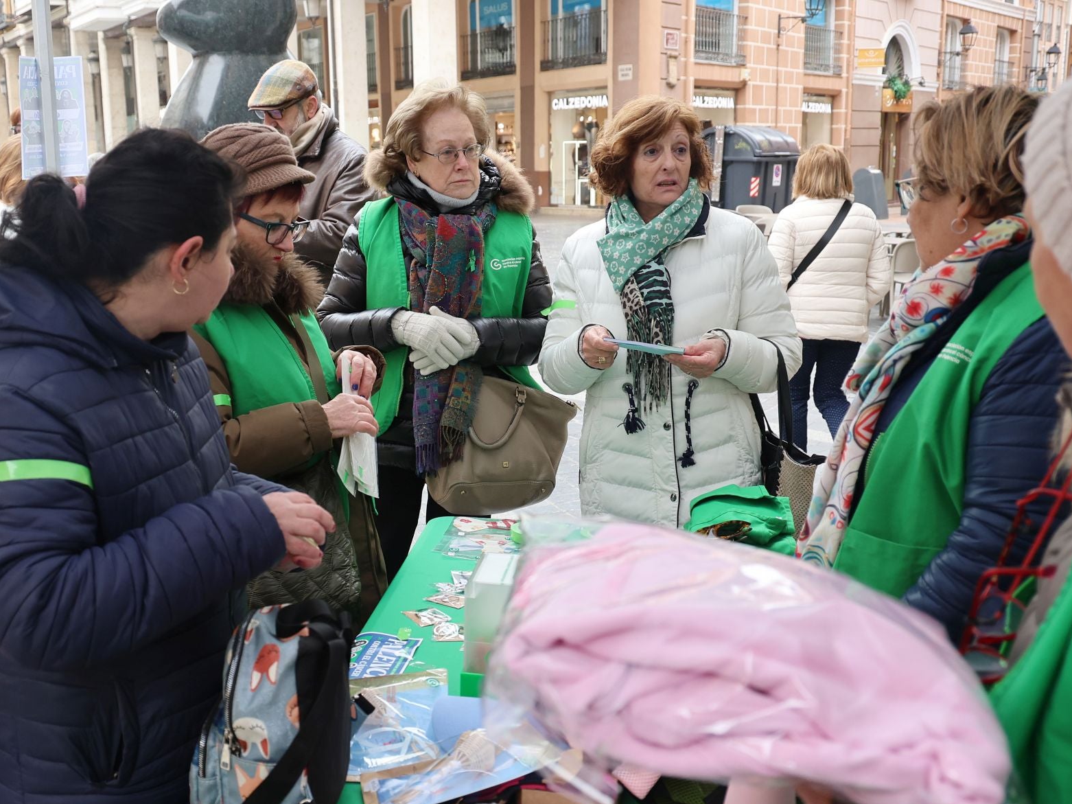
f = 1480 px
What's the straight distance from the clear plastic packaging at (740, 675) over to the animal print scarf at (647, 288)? 5.1 ft
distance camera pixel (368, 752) 6.4 ft
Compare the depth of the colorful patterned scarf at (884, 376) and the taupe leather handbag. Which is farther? the taupe leather handbag
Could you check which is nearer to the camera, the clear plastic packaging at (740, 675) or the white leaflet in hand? the clear plastic packaging
